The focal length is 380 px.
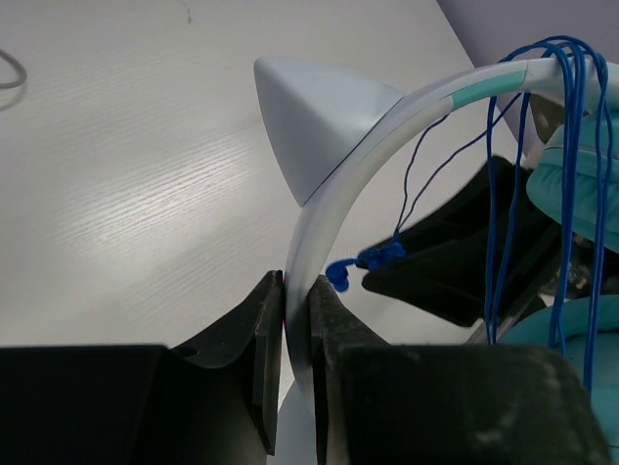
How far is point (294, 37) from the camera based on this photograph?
491 millimetres

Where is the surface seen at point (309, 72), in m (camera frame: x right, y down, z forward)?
(0.000, -0.051, 0.122)

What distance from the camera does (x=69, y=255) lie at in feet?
1.03

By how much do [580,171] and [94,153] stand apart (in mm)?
362

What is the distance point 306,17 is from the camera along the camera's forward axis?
0.51 metres

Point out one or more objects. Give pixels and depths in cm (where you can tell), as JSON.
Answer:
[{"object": "pointed white ear", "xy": [319, 120], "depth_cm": 11.6}, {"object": "thin dark blue cable", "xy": [568, 145]}, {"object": "white headband", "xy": [387, 125], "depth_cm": 11.3}]

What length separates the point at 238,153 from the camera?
413 millimetres

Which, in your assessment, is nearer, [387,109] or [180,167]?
[387,109]

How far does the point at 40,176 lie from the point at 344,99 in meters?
0.31

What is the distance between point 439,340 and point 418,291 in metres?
0.26

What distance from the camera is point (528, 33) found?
600 mm

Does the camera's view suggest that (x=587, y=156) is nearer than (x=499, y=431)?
No

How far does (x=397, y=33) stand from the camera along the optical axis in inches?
23.23

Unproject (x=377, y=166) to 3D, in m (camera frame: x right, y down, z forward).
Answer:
(0.021, -0.020, 0.116)

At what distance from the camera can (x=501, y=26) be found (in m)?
0.62

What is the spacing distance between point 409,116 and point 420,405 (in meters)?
0.10

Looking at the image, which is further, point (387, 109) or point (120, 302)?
point (120, 302)

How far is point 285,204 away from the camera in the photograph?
0.42 metres
